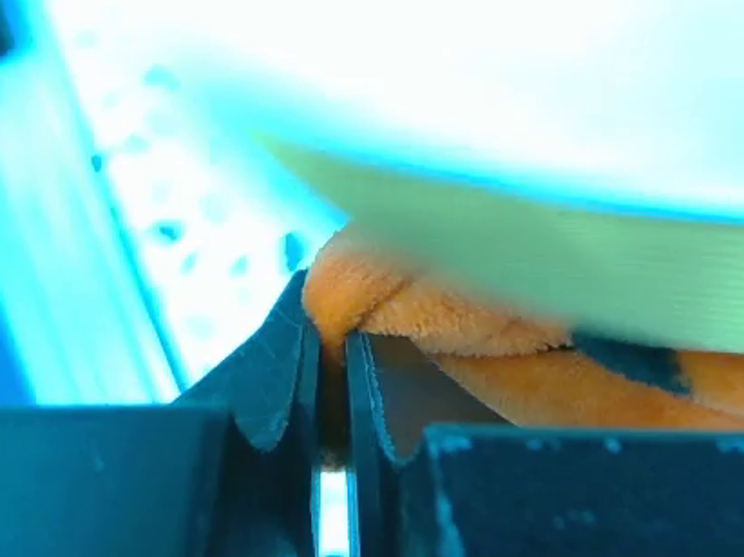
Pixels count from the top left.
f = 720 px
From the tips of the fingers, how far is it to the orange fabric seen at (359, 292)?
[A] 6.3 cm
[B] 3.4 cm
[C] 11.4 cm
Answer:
B
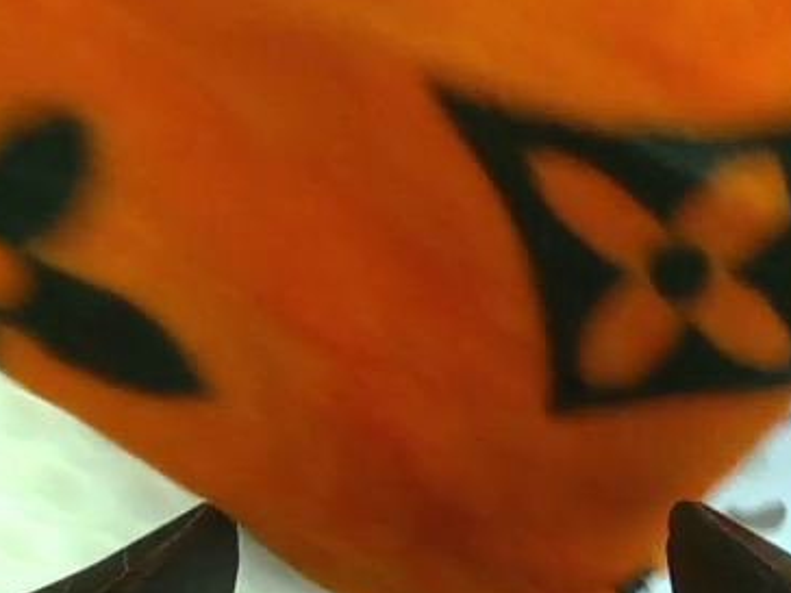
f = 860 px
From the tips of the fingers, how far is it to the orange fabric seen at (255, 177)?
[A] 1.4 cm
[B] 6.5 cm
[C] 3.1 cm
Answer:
B
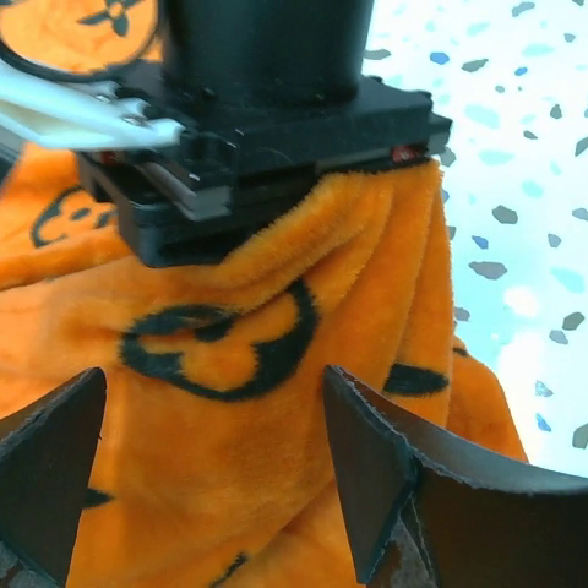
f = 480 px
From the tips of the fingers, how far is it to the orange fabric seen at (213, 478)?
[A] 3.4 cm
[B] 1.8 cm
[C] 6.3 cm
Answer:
A
